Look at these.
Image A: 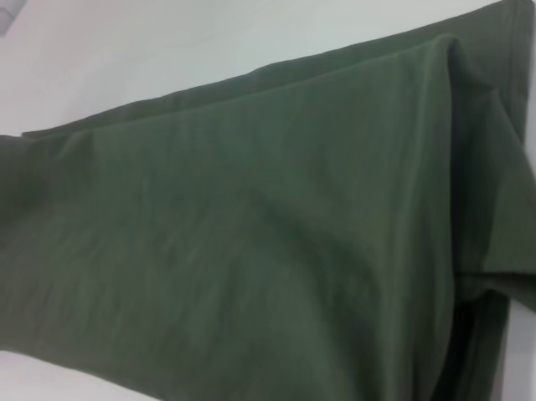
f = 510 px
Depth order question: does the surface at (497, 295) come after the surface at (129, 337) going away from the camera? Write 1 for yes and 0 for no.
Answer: 0
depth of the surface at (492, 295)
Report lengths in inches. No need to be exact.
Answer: 8 in.
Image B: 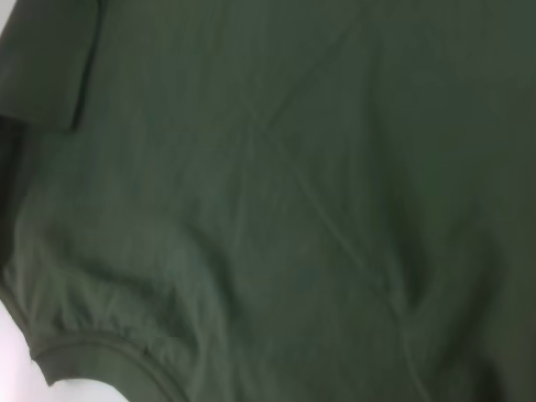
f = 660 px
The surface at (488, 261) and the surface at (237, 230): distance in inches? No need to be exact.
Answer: 5 in.
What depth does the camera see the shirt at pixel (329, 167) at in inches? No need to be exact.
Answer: 11 in.
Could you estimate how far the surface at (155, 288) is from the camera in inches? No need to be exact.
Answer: 14 in.
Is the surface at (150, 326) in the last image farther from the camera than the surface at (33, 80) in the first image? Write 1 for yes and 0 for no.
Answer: 0
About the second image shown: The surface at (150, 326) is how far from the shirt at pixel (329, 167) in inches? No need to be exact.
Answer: 5 in.
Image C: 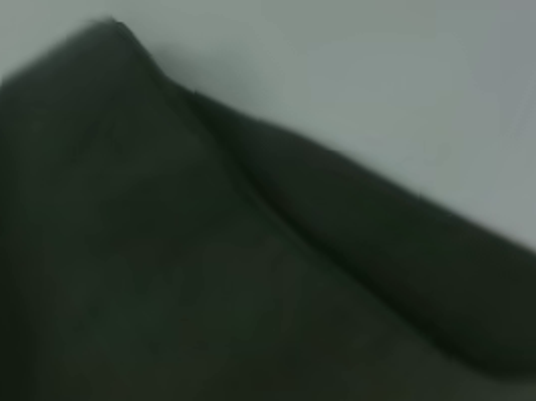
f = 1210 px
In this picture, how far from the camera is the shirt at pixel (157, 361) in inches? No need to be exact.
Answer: 13 in.
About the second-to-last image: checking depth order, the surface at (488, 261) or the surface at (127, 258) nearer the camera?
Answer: The surface at (488, 261).
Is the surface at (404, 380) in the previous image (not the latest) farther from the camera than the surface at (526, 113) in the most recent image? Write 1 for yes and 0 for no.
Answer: 0
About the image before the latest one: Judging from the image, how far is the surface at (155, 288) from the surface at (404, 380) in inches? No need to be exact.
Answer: 6 in.
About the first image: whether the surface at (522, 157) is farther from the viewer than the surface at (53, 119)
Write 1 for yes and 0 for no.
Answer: 0
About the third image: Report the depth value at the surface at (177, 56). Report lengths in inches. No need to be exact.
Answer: 16 in.
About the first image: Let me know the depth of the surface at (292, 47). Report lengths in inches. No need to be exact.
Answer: 15 in.
